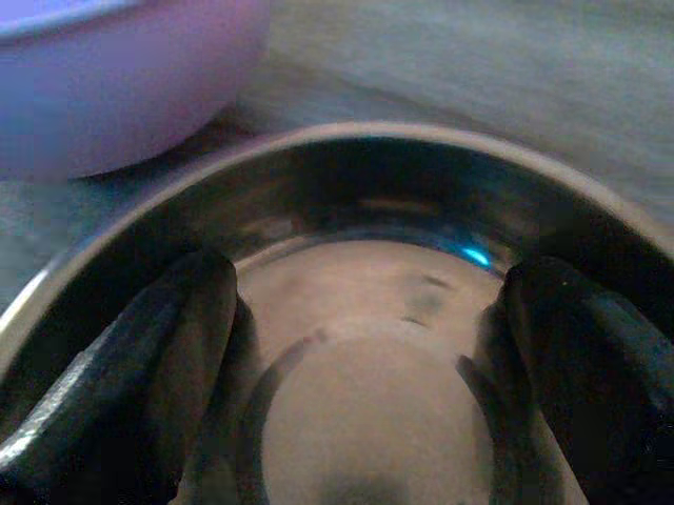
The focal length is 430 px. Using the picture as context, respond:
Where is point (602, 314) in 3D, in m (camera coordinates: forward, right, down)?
(0.066, 0.041, 0.011)

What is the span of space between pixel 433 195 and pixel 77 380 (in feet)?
0.28

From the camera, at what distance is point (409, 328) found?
0.10 metres

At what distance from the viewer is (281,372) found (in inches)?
3.84

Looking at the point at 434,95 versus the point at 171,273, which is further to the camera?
the point at 434,95

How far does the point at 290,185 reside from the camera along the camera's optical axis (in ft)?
0.35

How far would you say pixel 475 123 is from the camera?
15.5 cm

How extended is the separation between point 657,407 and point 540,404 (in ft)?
0.09

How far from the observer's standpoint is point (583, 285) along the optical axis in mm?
75

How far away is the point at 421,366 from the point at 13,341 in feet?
0.27

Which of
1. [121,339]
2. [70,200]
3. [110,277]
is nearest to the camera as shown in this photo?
[121,339]

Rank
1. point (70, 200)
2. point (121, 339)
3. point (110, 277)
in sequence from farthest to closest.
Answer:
point (70, 200) → point (110, 277) → point (121, 339)

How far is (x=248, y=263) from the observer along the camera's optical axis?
111 mm

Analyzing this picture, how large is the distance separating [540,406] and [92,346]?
7.6 cm

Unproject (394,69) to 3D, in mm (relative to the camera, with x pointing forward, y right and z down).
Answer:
(176, 24, -73)

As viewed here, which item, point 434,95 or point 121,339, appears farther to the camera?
point 434,95

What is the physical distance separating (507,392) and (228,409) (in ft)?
0.20

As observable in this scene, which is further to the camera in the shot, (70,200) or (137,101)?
(70,200)

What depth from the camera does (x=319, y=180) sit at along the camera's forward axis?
0.358ft

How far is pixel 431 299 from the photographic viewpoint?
104 millimetres

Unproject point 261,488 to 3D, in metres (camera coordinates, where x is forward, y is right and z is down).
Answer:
(0.086, -0.015, 0.049)

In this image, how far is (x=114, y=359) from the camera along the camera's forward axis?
0.192 ft

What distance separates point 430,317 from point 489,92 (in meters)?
0.11
